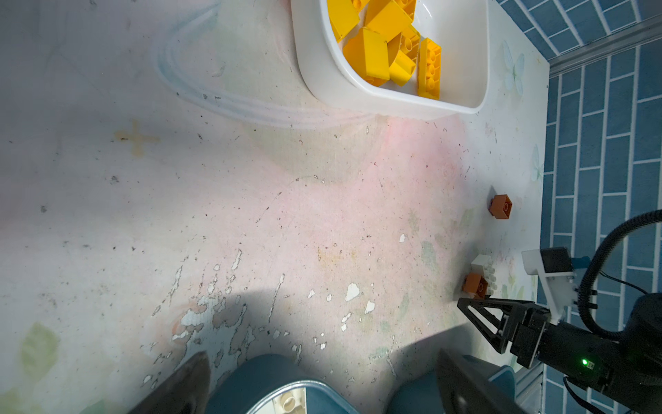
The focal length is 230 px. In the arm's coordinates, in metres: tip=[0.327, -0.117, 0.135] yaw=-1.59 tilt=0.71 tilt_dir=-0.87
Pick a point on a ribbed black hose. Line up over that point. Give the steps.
Ribbed black hose: pixel (587, 283)
Spot straight below the gripper: (239, 287)
Gap right in the picture ≈ 0.356 m
Gap up in the picture ≈ -0.014 m
Picture right, in the arm's axes = (cos(yaw), sin(yaw)) = (cos(-1.59), sin(-1.59)) = (-0.019, -1.000)
Picture up, in the arm's axes = (-sin(yaw), cos(yaw)) = (1.000, -0.019)
Move = gap right × picture right + gap up × picture up = 0.356 × (-0.019, -1.000) + (-0.014) × (1.000, -0.019) = (-0.021, -0.356) m
New position = tip + move = (0.327, -0.117) + (-0.021, -0.356) = (0.306, -0.473) m
Distance to move = √((-0.021)² + (-0.356)²) = 0.357 m
Lined up before the move (within 0.02 m)? 0.357 ≥ 0.02, so no
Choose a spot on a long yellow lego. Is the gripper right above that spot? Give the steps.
Long yellow lego: pixel (364, 50)
Spot straight below the gripper: (239, 287)
Gap right in the picture ≈ 0.105 m
Gap up in the picture ≈ 0.203 m
Picture right, in the arm's axes = (cos(yaw), sin(yaw)) = (cos(-1.59), sin(-1.59)) = (-0.019, -1.000)
Picture up, in the arm's axes = (-sin(yaw), cos(yaw)) = (1.000, -0.019)
Move = gap right × picture right + gap up × picture up = 0.105 × (-0.019, -1.000) + 0.203 × (1.000, -0.019) = (0.201, -0.109) m
New position = tip + move = (0.327, -0.117) + (0.201, -0.109) = (0.528, -0.226) m
Distance to move = √(0.201² + (-0.109)²) = 0.229 m
Lined up (within 0.02 m)? 0.229 ≥ 0.02, so no
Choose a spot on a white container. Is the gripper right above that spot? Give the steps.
White container: pixel (451, 22)
Spot straight below the gripper: (239, 287)
Gap right in the picture ≈ 0.257 m
Gap up in the picture ≈ 0.293 m
Picture right, in the arm's axes = (cos(yaw), sin(yaw)) = (cos(-1.59), sin(-1.59)) = (-0.019, -1.000)
Picture up, in the arm's axes = (-sin(yaw), cos(yaw)) = (1.000, -0.019)
Move = gap right × picture right + gap up × picture up = 0.257 × (-0.019, -1.000) + 0.293 × (1.000, -0.019) = (0.288, -0.263) m
New position = tip + move = (0.327, -0.117) + (0.288, -0.263) = (0.615, -0.380) m
Distance to move = √(0.288² + (-0.263)²) = 0.390 m
Lined up (within 0.02 m)? 0.390 ≥ 0.02, so no
